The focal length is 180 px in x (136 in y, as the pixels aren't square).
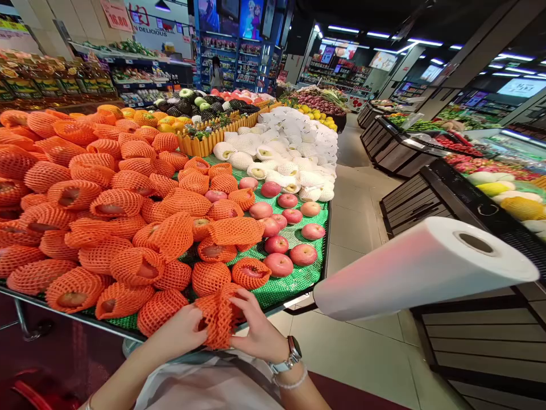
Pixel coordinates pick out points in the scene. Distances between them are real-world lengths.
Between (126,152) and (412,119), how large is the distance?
15.205ft

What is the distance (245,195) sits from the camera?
0.60m

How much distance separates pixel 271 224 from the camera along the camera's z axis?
1.809ft

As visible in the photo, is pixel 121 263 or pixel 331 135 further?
pixel 331 135

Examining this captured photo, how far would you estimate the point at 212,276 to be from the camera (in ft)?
1.30

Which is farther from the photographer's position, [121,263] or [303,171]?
[303,171]

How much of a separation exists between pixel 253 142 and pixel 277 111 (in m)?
0.89

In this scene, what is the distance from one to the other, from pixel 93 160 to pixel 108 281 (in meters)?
0.44

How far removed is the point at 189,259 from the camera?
470 millimetres

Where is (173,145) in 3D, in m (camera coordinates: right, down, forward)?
(-0.392, -0.310, 0.680)

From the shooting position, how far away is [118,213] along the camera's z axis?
0.40 meters

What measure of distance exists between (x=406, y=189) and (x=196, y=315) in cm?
305.7

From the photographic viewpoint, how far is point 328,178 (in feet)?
3.16

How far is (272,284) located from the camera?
1.624ft

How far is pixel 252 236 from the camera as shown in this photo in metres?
0.44

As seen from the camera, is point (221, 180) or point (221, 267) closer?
point (221, 267)

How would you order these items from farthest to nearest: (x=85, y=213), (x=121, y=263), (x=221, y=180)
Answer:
(x=221, y=180)
(x=85, y=213)
(x=121, y=263)

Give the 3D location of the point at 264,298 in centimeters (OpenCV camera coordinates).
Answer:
(-2.3, 32.2, 46.2)

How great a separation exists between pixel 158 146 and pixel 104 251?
54.4 cm

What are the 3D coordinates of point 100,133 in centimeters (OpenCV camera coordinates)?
(-61.2, -33.7, 59.3)

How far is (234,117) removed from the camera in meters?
1.02

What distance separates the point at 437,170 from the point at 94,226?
3101mm

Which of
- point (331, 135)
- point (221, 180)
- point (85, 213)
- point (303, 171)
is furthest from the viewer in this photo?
point (331, 135)
